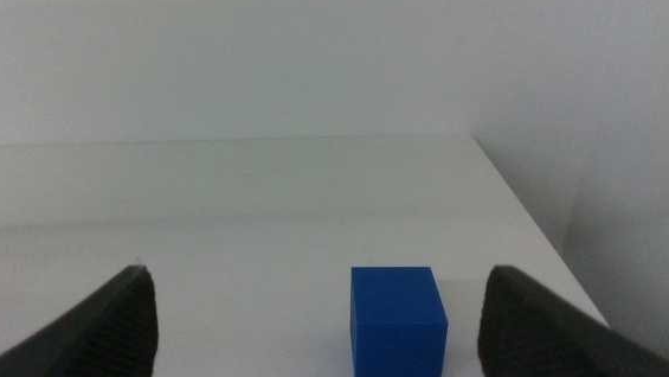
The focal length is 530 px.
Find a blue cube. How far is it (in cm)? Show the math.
Position in the image: (397, 318)
Edge pixels: (351, 321), (448, 321)
Size in the image = 448 - 351 = 97 px
Actual size ≈ 5.3 cm
Distance = focal length × actual size / size in the image = 530 × 5.3 / 97 = 29.0 cm
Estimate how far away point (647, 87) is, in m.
0.54
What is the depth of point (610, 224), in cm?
60.7
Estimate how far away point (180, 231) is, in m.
0.48
